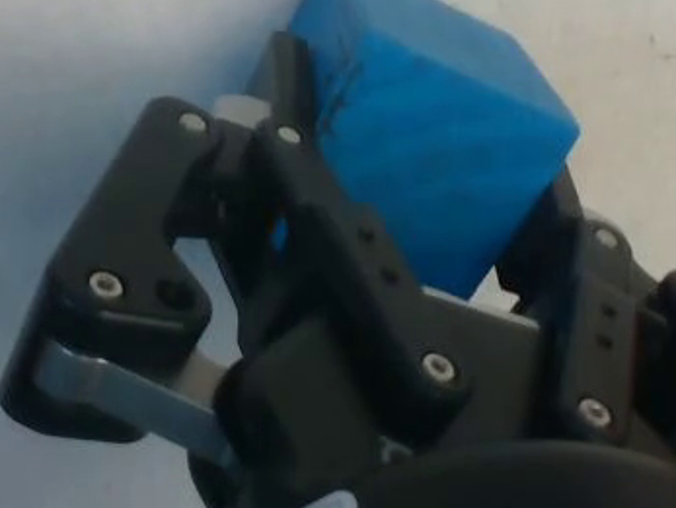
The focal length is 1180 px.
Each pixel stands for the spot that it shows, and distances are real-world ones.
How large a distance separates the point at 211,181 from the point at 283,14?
86mm

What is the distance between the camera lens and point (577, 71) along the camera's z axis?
293 millimetres

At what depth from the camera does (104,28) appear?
0.263 m

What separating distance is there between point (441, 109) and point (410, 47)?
12 millimetres

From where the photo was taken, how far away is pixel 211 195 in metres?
0.197

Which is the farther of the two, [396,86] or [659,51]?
[659,51]

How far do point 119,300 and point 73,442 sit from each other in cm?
18.3

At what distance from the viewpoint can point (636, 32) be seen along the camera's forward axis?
291mm

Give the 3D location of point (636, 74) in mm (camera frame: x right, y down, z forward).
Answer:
(72, -43, 297)

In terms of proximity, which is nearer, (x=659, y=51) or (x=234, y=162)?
(x=234, y=162)

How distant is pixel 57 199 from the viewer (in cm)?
28.2

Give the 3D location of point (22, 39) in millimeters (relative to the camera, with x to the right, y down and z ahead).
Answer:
(-70, -48, 260)

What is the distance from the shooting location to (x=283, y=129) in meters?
0.200

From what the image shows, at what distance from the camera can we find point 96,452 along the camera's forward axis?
32.2 centimetres

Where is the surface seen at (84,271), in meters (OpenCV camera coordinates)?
(-0.033, 0.002, 0.151)

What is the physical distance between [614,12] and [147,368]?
17.8 centimetres

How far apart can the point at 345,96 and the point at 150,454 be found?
0.153m

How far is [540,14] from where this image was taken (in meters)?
0.283

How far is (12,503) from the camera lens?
1.069 feet

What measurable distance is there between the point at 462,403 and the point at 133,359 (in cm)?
4.2
